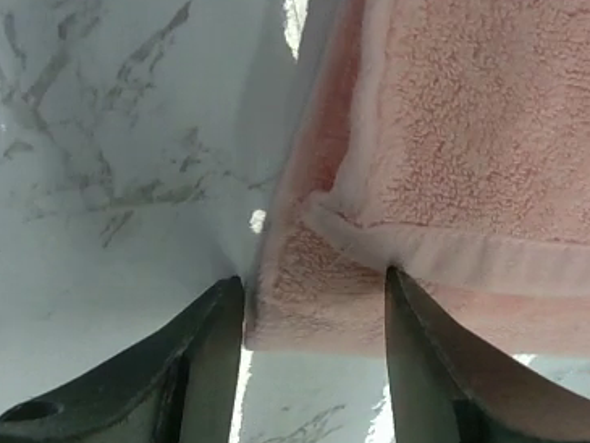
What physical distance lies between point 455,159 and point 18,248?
96 mm

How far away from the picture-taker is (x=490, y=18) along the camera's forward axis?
0.421 feet

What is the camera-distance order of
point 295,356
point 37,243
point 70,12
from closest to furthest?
1. point 70,12
2. point 37,243
3. point 295,356

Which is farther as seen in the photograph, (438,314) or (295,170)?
(295,170)

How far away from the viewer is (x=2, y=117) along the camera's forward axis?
4.60 inches

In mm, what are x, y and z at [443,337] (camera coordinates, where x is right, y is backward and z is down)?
(24, -101, 18)

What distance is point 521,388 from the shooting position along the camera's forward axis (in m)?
0.081

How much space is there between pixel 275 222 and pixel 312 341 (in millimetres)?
39

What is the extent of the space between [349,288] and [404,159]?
1.45 inches

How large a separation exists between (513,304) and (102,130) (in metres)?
0.117

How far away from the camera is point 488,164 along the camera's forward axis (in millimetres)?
147

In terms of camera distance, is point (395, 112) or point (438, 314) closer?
point (438, 314)

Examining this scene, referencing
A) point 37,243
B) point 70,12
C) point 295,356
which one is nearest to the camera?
point 70,12

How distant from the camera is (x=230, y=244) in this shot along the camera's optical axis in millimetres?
145

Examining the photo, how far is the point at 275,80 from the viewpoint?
127mm

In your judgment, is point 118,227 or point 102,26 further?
point 118,227

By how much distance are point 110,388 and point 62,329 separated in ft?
0.224

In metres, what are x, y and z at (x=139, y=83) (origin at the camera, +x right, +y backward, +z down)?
(-0.029, -0.120, -0.026)

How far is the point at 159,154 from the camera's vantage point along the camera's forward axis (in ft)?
0.423

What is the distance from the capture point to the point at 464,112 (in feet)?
0.453

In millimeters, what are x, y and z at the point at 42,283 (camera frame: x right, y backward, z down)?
(-54, -138, 13)

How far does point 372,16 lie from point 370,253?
0.184ft

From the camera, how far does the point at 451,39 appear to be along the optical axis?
0.128m
